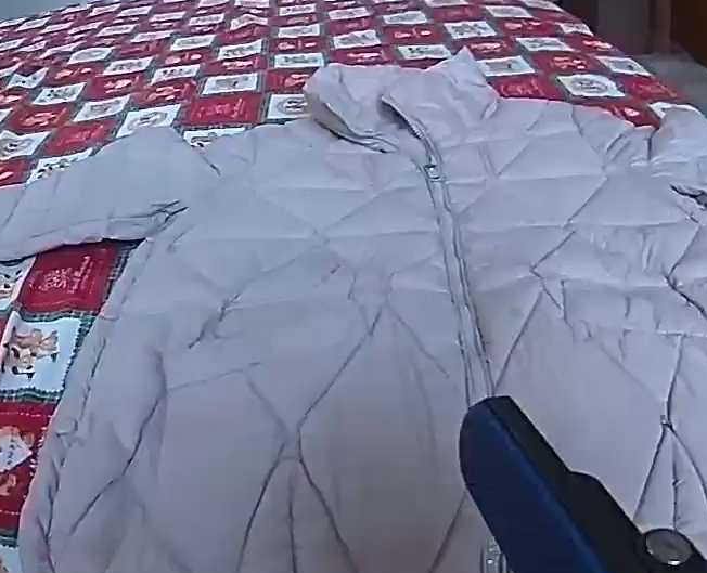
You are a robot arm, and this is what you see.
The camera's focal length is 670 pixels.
<question>is there a pale lilac quilted jacket here</question>
<answer>yep</answer>
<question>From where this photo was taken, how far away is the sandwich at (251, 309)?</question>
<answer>I can't see the sandwich here.</answer>
<question>20 cm — is pixel (549, 270) closer than that to the camera?</question>
<answer>nope</answer>
